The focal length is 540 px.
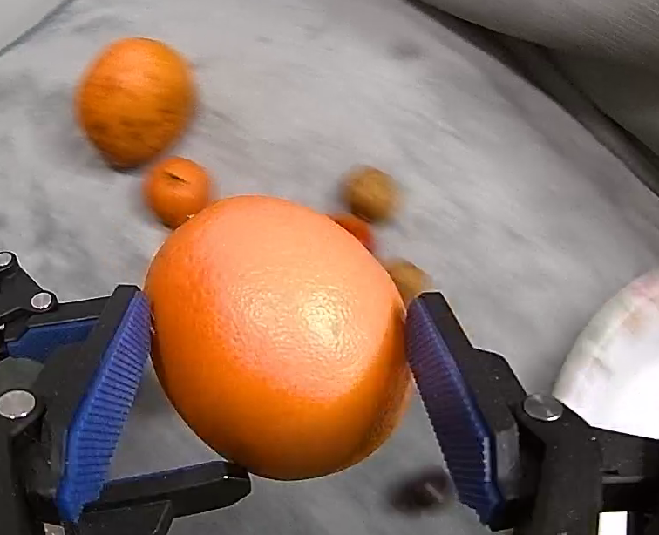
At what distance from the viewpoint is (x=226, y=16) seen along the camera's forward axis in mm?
334

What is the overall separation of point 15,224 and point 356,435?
0.279 metres

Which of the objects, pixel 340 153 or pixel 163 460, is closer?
pixel 163 460

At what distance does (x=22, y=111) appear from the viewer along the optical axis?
324mm

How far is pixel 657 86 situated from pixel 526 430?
0.755 ft

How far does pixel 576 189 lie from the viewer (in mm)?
279

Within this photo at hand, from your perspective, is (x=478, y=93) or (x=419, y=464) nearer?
(x=419, y=464)

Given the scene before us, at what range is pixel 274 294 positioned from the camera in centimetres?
11.0

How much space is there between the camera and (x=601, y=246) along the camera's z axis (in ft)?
0.880

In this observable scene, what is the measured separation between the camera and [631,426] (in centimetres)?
23.5

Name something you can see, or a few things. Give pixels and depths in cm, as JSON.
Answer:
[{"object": "big orange", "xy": [277, 339], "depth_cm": 10.7}, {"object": "large orange fruit", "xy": [135, 102], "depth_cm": 25.7}]

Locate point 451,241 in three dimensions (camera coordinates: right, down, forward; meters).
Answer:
(0.064, -0.012, 0.277)

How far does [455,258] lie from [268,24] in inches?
7.71

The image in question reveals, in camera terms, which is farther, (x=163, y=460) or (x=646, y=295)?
(x=163, y=460)

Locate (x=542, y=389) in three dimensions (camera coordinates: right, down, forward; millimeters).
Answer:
(106, 64, 251)

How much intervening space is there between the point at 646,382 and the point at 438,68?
8.59 inches

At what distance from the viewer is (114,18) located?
1.129 ft

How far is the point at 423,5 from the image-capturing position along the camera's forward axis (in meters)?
0.322
